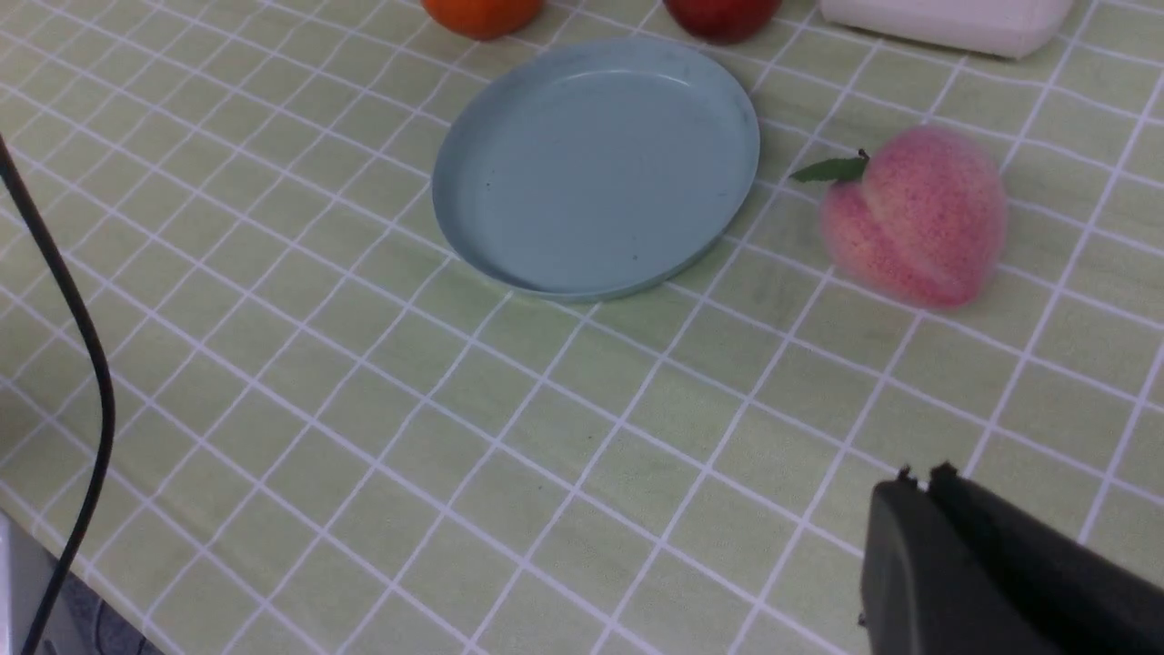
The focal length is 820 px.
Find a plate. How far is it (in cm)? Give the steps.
Pixel: (600, 156)
Edges: (434, 211), (758, 130)
Span in the image = √((758 − 434)² + (211 − 130)²) = 334 px
Real span ≈ 18.5 cm
Distance from the camera = focal length × real span ÷ span in the image = 820 × 18.5 ÷ 334 = 45.4 cm
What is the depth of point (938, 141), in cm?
35.0
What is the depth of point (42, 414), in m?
0.470
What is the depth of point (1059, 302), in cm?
38.1
